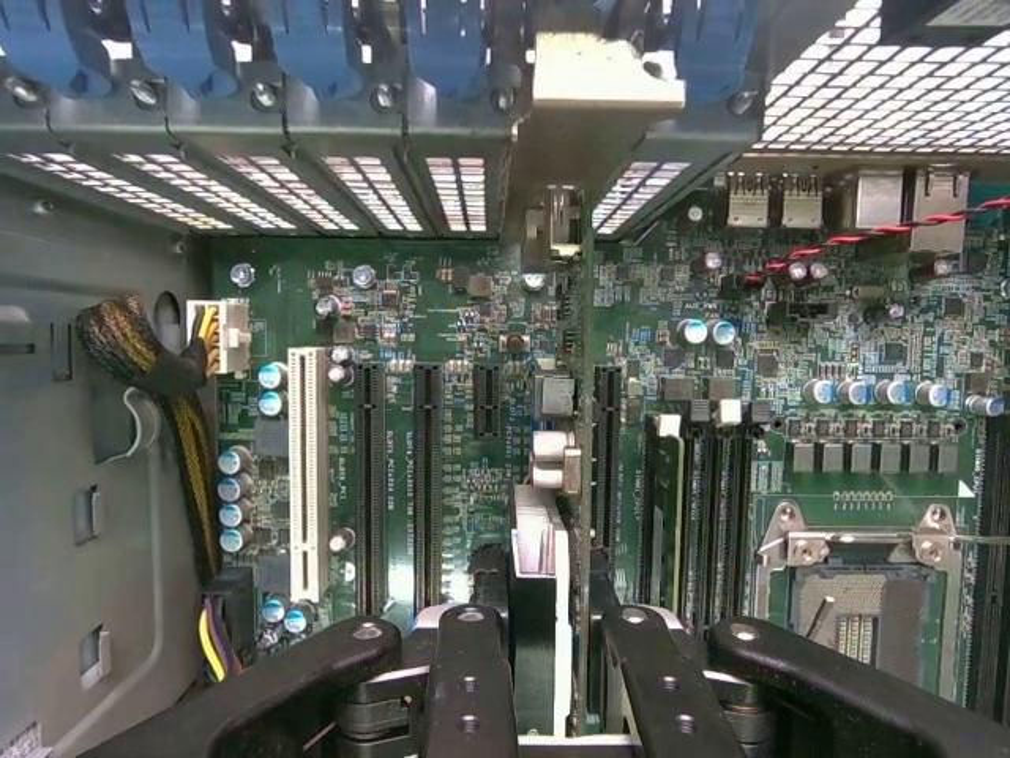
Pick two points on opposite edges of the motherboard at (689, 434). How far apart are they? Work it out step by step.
True size ≈ 27.6 cm
Edges: (218, 403), (985, 455)
Size in the image = sqrt((985 - 218)^2 + (455 - 403)^2) = 769 px
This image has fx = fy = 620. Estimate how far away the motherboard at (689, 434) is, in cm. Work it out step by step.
Distance = focal length * true size / size in the image = 620 * 27.6 / 769 = 22.3 cm
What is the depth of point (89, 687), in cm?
16.2
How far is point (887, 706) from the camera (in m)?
0.081
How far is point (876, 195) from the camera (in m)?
0.189
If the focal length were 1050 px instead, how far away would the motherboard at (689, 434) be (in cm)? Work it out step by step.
Distance = focal length * true size / size in the image = 1050 * 27.6 / 769 = 37.7 cm
